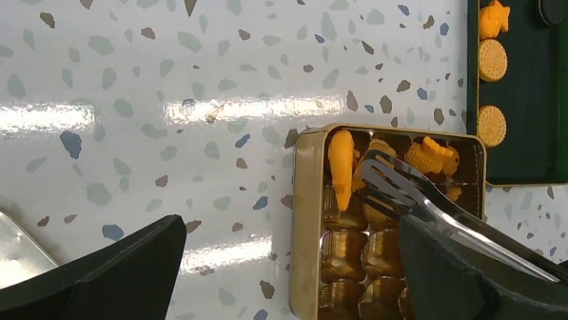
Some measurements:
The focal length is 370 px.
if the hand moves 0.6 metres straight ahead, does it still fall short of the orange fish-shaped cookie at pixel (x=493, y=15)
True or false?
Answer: False
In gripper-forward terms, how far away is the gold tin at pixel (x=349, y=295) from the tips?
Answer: 0.051 metres
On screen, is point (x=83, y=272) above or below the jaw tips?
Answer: Below
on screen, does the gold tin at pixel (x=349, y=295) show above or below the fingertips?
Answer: Below
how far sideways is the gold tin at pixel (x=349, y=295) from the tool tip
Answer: Right: 0.044 metres
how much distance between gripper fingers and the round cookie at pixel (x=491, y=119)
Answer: 0.356 metres
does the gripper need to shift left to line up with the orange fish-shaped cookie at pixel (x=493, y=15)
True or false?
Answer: False
